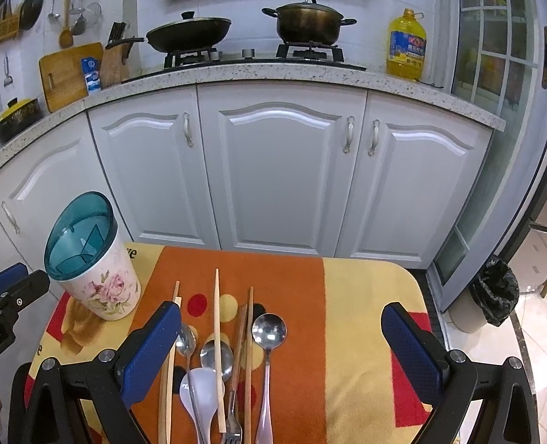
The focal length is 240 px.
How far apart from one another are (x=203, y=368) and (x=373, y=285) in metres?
0.253

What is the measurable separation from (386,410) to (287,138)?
0.627m

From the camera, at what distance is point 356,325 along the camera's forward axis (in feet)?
0.892

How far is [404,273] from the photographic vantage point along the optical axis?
0.334 meters

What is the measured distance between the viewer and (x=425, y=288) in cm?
88.9

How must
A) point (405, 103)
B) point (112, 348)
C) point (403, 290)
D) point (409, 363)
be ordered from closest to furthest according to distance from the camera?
point (409, 363), point (112, 348), point (403, 290), point (405, 103)

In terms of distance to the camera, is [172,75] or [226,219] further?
[226,219]

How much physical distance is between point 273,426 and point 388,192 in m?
0.691

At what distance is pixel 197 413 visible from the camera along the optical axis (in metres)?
0.180

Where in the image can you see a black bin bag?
[493, 290]

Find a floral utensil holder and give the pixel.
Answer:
(87,260)

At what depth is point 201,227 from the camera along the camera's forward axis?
888 millimetres

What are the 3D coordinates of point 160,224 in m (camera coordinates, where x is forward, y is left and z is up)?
(0.908, 0.460, -0.004)

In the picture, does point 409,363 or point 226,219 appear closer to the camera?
point 409,363

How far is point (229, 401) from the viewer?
0.193 m

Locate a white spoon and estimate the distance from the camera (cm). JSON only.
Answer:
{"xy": [199, 387], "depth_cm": 20.5}

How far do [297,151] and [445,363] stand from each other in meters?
0.642

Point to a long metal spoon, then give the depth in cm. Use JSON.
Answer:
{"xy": [269, 333], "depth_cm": 25.0}

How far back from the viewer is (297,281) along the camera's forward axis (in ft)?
1.079

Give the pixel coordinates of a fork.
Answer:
(228,442)

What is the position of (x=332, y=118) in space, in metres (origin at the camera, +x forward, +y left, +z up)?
(0.573, -0.151, 0.270)

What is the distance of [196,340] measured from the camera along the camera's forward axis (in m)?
0.257

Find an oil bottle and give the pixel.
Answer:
(407,44)
